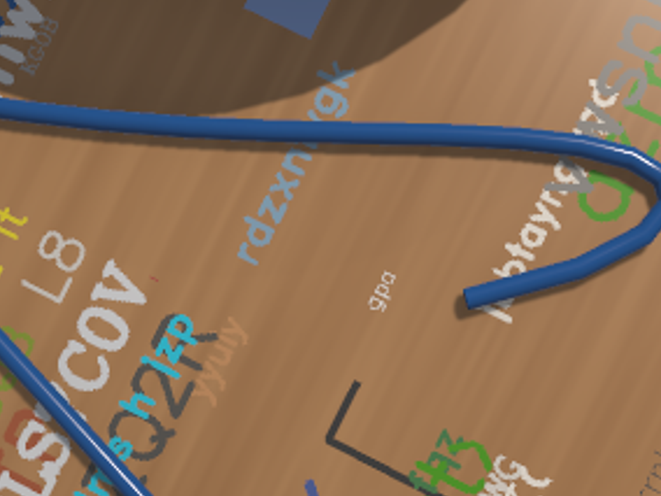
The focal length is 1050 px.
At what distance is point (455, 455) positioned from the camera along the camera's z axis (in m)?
0.185

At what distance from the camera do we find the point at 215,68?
196mm

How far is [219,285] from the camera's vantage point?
19.1 cm

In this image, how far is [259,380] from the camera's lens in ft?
0.619

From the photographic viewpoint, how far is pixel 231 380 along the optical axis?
0.189 meters

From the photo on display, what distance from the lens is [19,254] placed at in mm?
195
